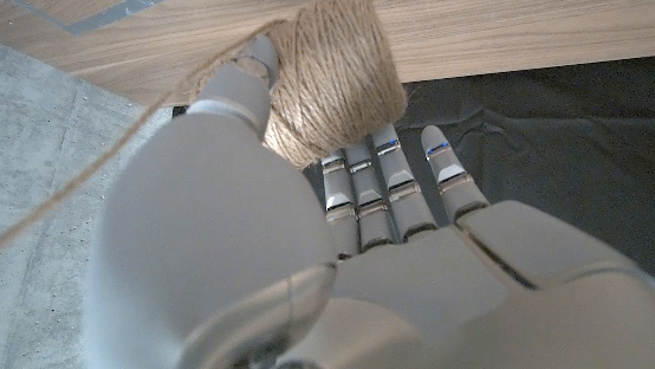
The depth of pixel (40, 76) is 0.61 m.
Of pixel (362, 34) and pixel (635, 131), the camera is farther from pixel (635, 131).
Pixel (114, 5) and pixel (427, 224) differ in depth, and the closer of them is pixel (427, 224).
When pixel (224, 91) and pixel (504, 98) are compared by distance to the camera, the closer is pixel (224, 91).
